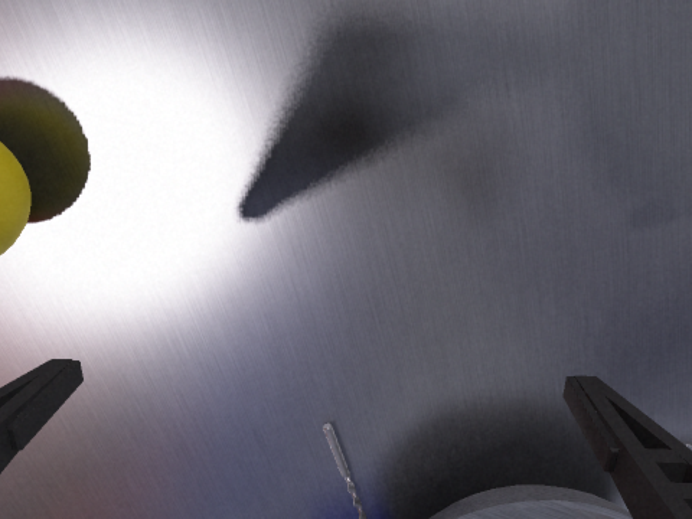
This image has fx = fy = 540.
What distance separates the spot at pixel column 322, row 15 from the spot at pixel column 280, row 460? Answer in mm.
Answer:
162 millimeters
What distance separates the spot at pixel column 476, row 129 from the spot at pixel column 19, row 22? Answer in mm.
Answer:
132 millimeters
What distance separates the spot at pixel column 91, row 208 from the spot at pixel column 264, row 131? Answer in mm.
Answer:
62 millimeters
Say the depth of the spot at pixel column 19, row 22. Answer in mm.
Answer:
151 millimeters
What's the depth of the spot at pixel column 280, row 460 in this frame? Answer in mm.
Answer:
213 millimeters
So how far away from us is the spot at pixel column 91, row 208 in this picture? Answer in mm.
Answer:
172 millimeters
